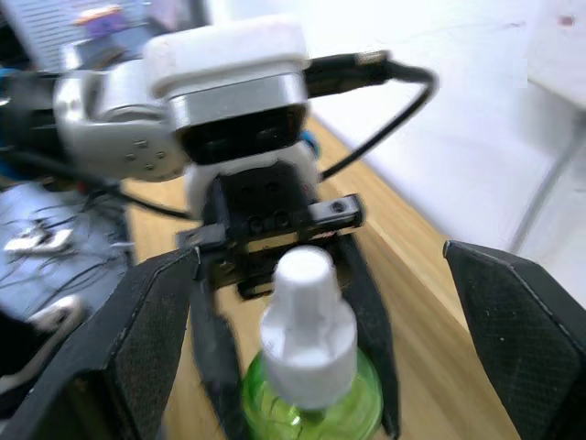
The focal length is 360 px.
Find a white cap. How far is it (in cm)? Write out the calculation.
Position in the image: (308, 324)
Edges: (261, 328), (355, 328)
Span in the image = 355 − 261 = 94 px
Actual span ≈ 2.3 cm
Distance = focal length × actual span / span in the image = 360 × 2.3 / 94 = 8.8 cm
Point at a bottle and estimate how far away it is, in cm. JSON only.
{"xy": [309, 385], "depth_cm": 8.5}
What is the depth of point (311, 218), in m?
0.138
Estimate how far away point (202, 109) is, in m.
0.099
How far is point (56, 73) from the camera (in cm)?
19.6
